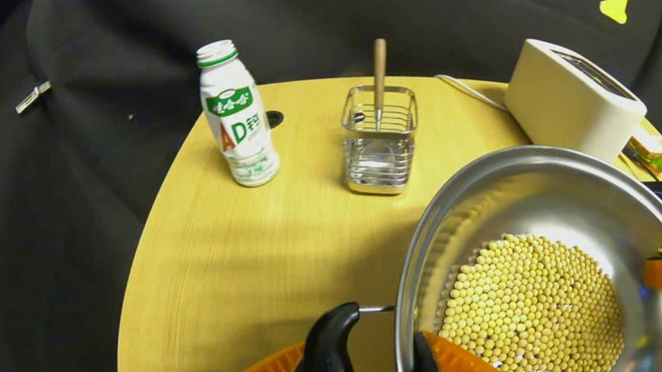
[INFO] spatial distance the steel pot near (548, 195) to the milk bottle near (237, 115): 0.29 m
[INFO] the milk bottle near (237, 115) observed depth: 0.27 m
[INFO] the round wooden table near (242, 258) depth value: 0.28 m
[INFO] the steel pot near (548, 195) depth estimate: 0.19 m
